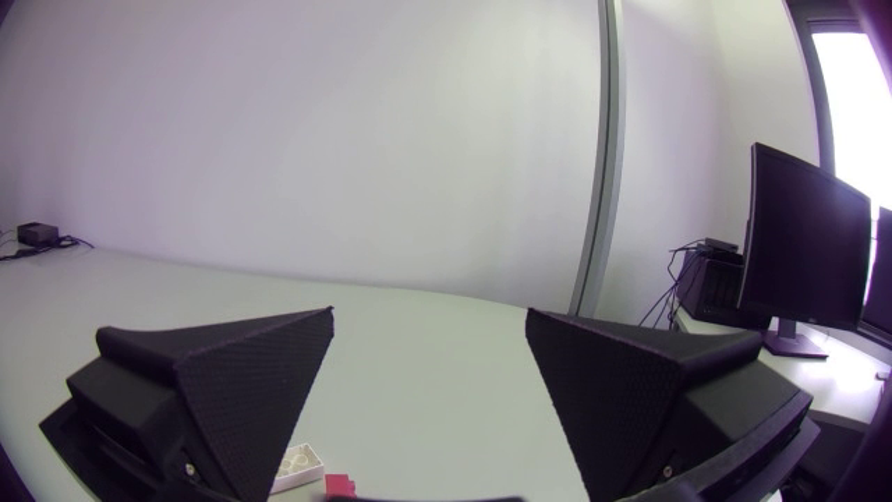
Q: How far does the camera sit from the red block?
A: About 0.180 m.
